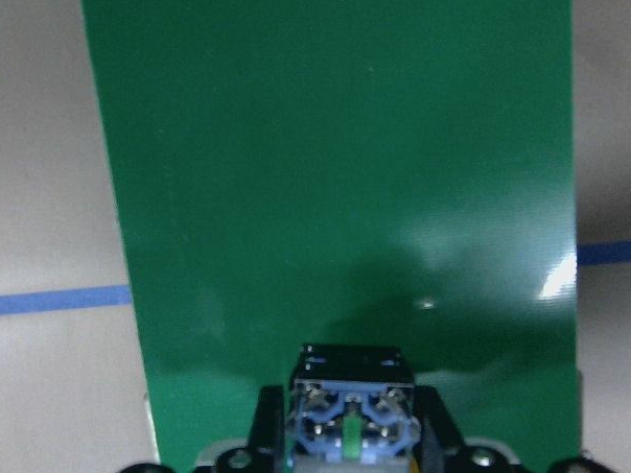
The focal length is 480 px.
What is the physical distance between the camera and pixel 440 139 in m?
0.154

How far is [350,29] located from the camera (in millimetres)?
149

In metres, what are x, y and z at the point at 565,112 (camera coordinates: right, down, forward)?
(0.078, -0.039, 0.151)

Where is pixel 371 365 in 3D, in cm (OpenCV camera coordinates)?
(1.7, 4.0, 15.1)

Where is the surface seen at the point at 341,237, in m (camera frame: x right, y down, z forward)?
(0.008, 0.000, 0.160)

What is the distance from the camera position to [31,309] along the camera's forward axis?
9.67 inches

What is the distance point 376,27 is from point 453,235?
0.070 m

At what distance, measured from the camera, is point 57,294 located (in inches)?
9.60

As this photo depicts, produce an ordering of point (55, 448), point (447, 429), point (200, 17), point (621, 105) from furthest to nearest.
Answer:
point (55, 448) → point (621, 105) → point (200, 17) → point (447, 429)

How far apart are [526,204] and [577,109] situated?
9.6cm

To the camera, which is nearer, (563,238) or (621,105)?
(563,238)

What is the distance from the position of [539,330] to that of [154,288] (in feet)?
0.431

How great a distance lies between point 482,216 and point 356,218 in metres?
0.041

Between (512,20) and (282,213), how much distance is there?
0.093 meters

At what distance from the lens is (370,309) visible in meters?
0.164

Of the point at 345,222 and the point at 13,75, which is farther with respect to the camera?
the point at 13,75

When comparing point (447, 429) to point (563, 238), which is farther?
point (563, 238)

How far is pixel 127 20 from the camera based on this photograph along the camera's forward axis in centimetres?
15.1

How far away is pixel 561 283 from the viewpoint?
0.524 feet

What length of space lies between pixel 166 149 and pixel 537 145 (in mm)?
119

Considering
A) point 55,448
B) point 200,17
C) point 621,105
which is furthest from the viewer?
point 55,448

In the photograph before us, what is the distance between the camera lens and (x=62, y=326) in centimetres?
24.7

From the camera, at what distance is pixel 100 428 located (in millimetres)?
256
